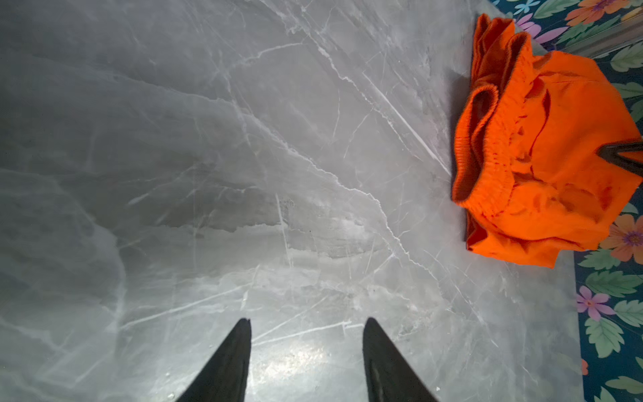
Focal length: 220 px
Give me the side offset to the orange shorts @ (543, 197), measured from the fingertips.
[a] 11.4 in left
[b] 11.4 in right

[b] 11.4 in right

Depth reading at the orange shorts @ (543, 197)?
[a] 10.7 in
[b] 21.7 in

[a] 10.7 in

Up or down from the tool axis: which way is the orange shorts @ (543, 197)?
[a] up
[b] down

[b] down

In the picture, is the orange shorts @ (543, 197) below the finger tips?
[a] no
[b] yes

[a] no

